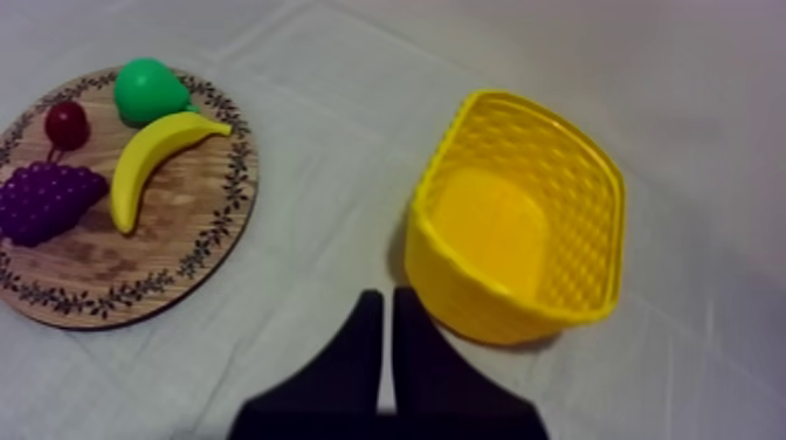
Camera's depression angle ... 54 degrees
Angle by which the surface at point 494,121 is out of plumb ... 5 degrees
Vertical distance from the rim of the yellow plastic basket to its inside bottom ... 10.5 centimeters
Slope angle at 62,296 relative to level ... 8 degrees
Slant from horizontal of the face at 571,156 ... 81 degrees
